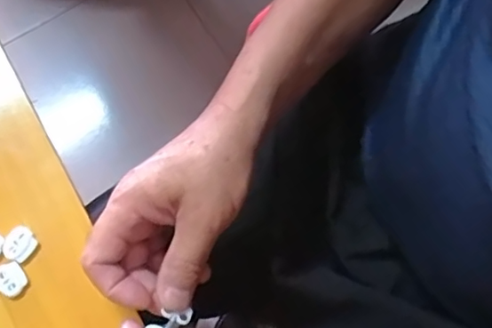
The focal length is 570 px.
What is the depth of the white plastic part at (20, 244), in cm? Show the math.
Edges: (31, 230), (5, 257)
Real size ~ 2.5 cm
Size in the image = sqrt((31 - 5)**2 + (257 - 230)**2) = 37 px
Distance from the camera = focal length * real size / size in the image = 570 * 2.5 / 37 = 38.5 cm
